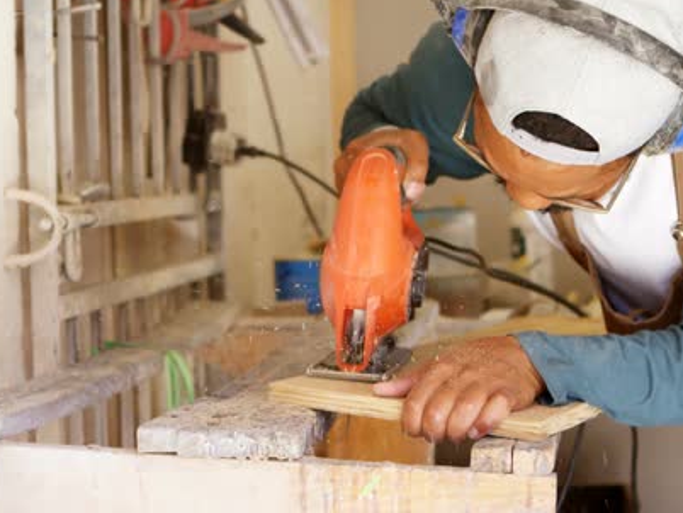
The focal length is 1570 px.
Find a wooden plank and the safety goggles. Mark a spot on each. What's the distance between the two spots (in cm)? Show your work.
Wooden plank: pixel (391, 406), depth: about 131.7 cm
Safety goggles: pixel (559, 202), depth: about 146.5 cm
Difference in the image plane: about 24.4 cm
Depth difference = 146.5 - 131.7 = 14.8 cm
Straight-line distance = sqrt(difference in the image plane^2 + depth difference^2) = sqrt(24.4^2 + 14.8^2) = 28.5 cm
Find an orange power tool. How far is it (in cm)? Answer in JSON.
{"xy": [371, 270], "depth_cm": 144.3}
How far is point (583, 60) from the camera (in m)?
1.325
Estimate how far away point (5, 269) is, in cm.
149.1
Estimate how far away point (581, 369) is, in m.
1.339
